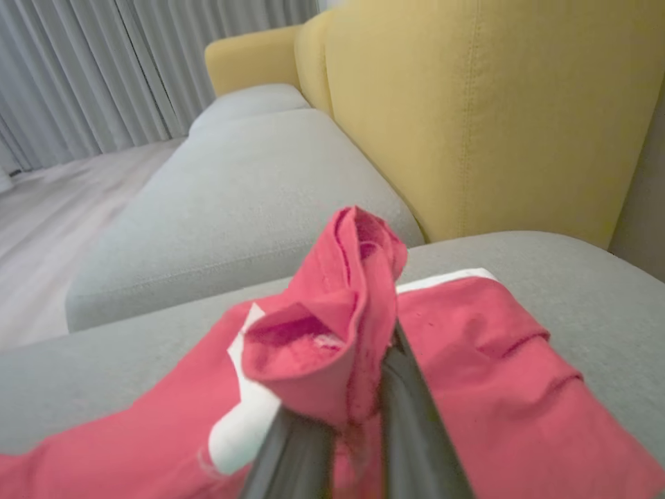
### From this vantage point, how far off is point x=562, y=142? No need to be exact. Tell me briefly.
Estimated at 42 cm.

### Estimate the distance from the camera to point x=251, y=208. No need to be exact. Tell me briefly.
About 57 cm from the camera.

### Is point x=172, y=241 farther from the camera than point x=648, y=387? True or false?
True

### How much distance separates the camera from point x=95, y=195? No need to be exact. Tell me briefly.
Estimated at 215 cm.

### Is point x=573, y=89 at a shallower depth than point x=144, y=310? True or false?
True

### Find the distance between point x=144, y=310 and point x=172, y=241. No need to be exact. Tell me briefly.
Looks like 11 cm.

### Roughly how far is point x=562, y=142 from point x=648, y=387 in the actual scene? No need to be exact. Tell me briefly.
Close to 34 cm.

